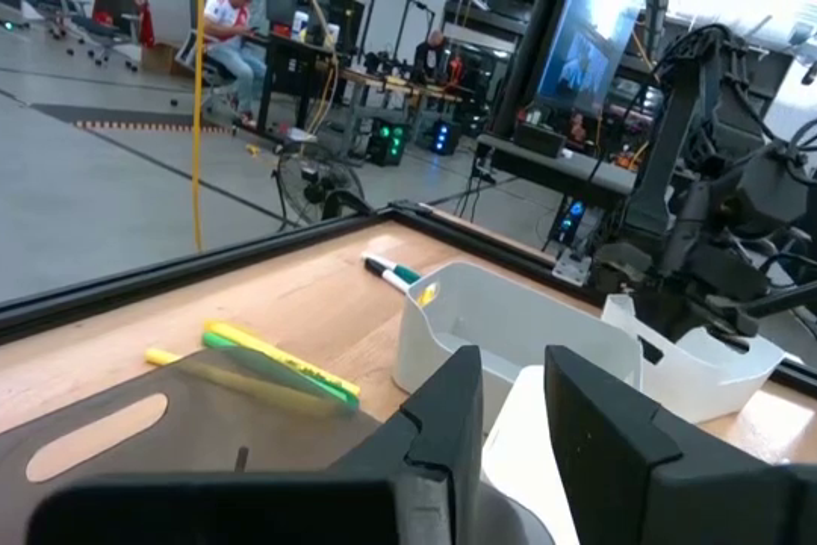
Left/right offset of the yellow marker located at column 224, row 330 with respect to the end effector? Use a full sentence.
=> Relative to the jaws, the side-to-side position of the yellow marker located at column 224, row 330 is 19.8 cm left.
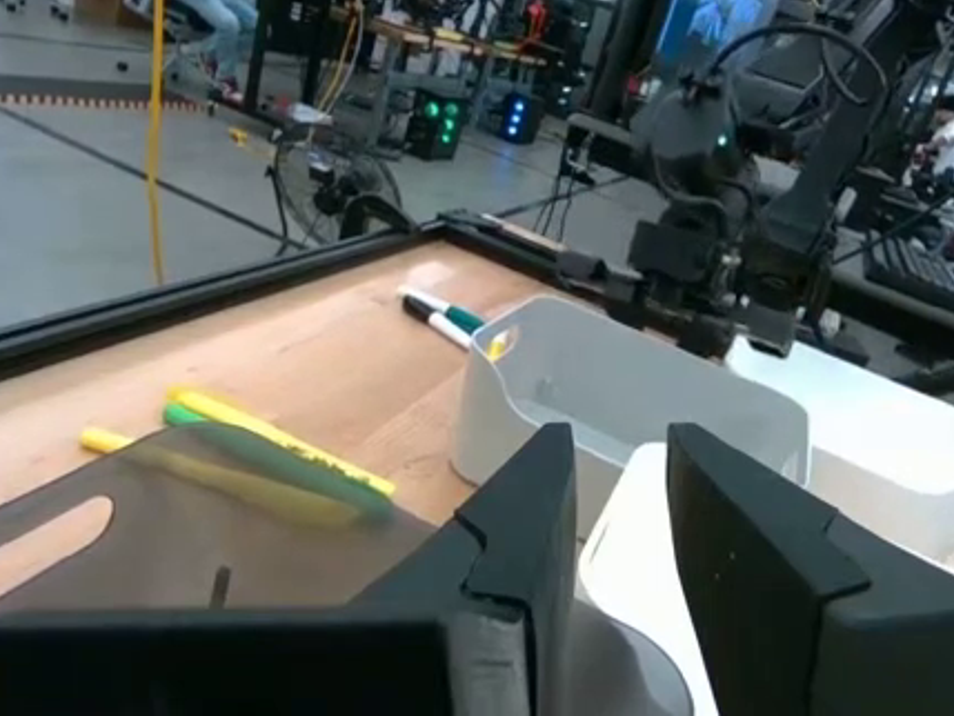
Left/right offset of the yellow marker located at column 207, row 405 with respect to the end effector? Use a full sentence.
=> Relative to the jaws, the side-to-side position of the yellow marker located at column 207, row 405 is 19.2 cm left.
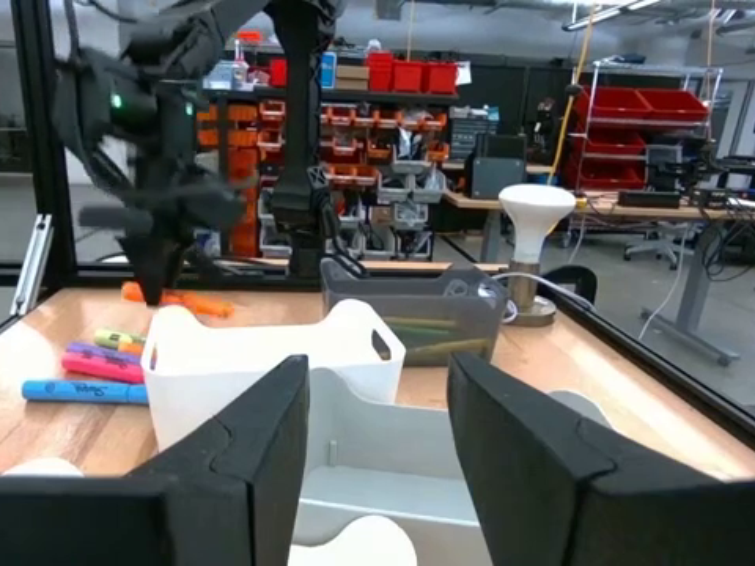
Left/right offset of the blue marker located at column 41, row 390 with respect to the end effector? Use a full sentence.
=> Relative to the jaws, the side-to-side position of the blue marker located at column 41, row 390 is 26.3 cm left.
